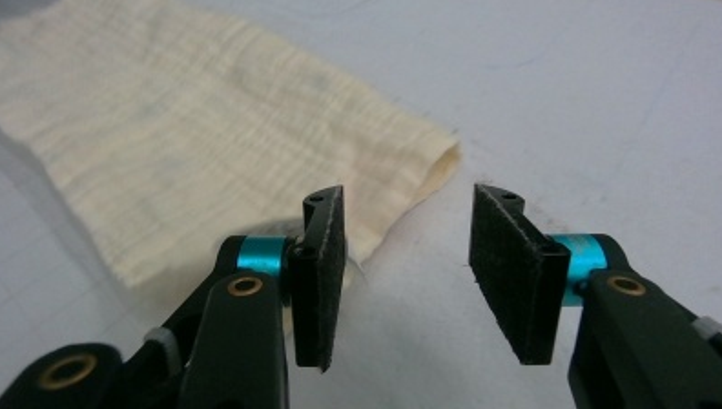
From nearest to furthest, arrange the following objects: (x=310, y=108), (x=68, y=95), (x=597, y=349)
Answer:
(x=597, y=349)
(x=310, y=108)
(x=68, y=95)

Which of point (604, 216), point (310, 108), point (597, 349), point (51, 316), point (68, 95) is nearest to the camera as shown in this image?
point (597, 349)

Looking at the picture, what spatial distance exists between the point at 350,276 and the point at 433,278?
3.2 centimetres

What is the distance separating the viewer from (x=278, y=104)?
207 millimetres

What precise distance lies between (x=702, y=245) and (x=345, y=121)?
16.3 cm

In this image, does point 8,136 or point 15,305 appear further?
point 8,136

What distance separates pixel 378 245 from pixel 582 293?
0.094 metres

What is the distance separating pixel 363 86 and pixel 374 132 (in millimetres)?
32

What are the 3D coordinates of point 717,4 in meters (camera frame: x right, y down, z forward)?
(0.270, -0.151, 0.294)

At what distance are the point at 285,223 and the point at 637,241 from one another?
148 millimetres

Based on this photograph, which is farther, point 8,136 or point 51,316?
point 8,136

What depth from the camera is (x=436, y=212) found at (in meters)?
0.174

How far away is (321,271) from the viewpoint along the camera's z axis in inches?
2.91

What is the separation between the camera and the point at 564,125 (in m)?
0.210

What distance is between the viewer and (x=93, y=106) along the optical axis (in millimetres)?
224

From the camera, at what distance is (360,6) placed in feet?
0.969

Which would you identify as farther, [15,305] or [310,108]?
[310,108]

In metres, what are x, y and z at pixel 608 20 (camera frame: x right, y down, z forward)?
(0.178, -0.132, 0.279)

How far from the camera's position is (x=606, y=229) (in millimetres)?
168

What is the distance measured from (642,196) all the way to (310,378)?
0.543ft

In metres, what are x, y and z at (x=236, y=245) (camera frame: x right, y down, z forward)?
(-0.025, 0.008, 0.081)

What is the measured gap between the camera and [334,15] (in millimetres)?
288

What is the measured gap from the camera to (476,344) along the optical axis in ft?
0.454
